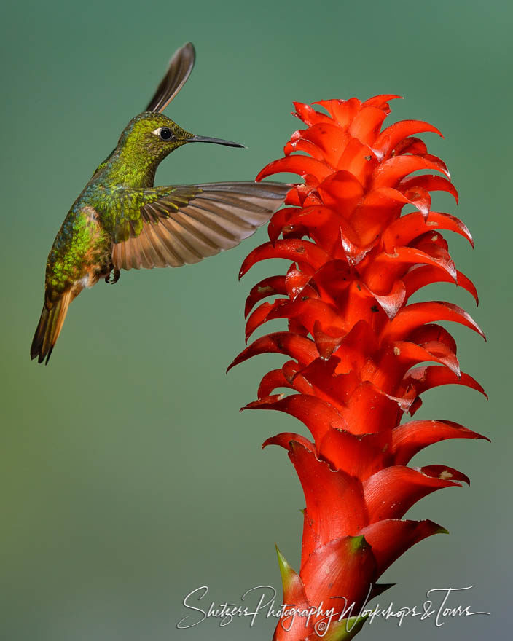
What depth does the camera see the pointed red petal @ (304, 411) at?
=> ~10.7 in
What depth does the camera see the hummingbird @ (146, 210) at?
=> ~13.0 in
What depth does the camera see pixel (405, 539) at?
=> ~10.4 in
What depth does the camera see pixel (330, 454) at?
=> ~10.6 in
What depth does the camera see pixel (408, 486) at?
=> ~10.4 in
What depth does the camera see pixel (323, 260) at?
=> ~10.8 in
